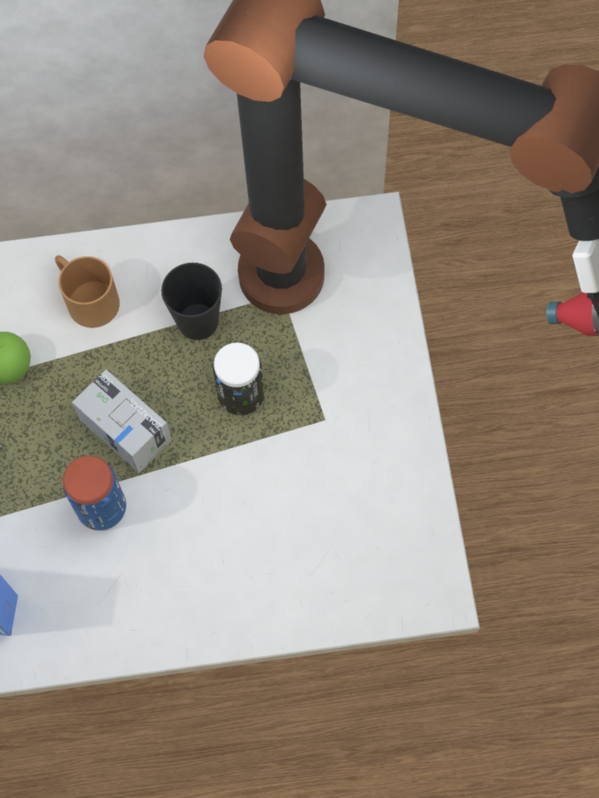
the jar at (94, 492) to the mug at (88, 291) dist	0.40 m
the jar at (94, 492) camera range	1.89 m
which farther point (279, 132) vs the mug at (88, 291)	the mug at (88, 291)
farther object (the cup at (193, 298) | point (433, 185))	point (433, 185)
point (110, 484) depth value	1.89 m
d(the cup at (193, 298), point (279, 132))	0.46 m
line length point (433, 185) to point (371, 743)	1.27 m
